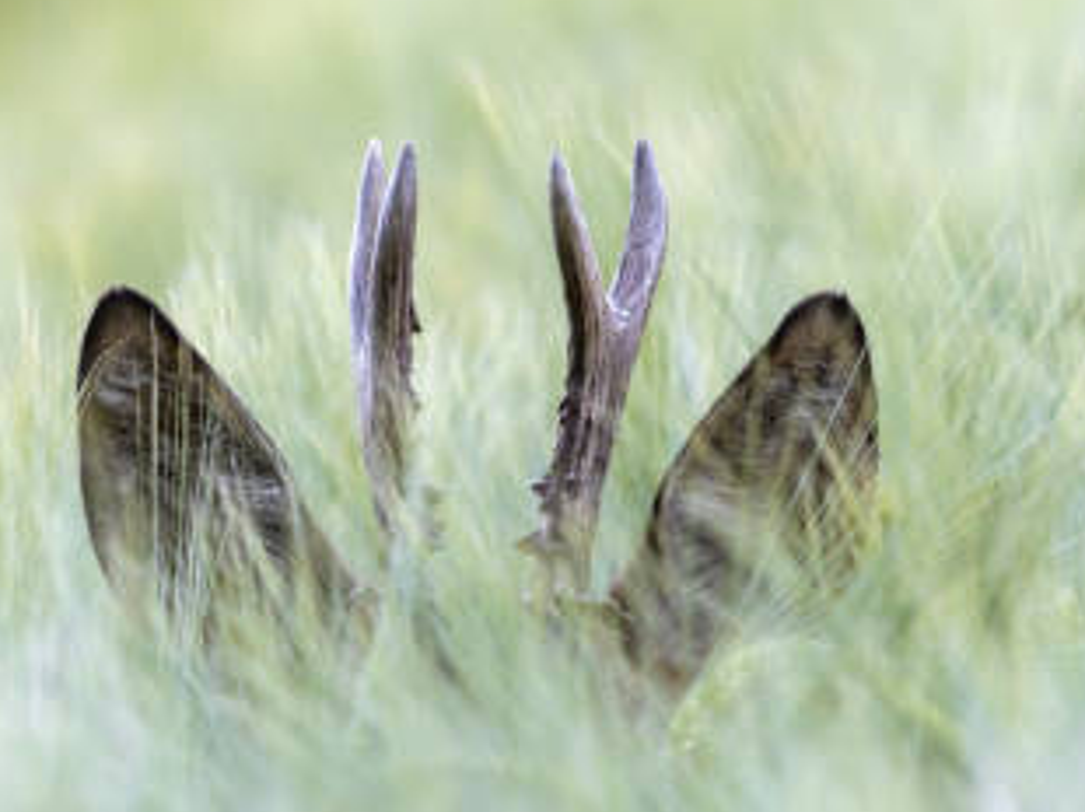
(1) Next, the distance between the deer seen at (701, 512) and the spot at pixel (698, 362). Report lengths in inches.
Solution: 7.8 in
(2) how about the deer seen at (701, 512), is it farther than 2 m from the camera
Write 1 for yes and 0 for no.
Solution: 0
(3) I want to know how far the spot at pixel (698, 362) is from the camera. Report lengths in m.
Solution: 1.512 m
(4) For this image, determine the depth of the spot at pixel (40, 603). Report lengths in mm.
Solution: 1367 mm
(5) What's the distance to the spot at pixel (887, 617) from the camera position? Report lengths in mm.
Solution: 1337 mm
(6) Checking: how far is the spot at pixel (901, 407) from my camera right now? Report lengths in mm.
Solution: 1471 mm
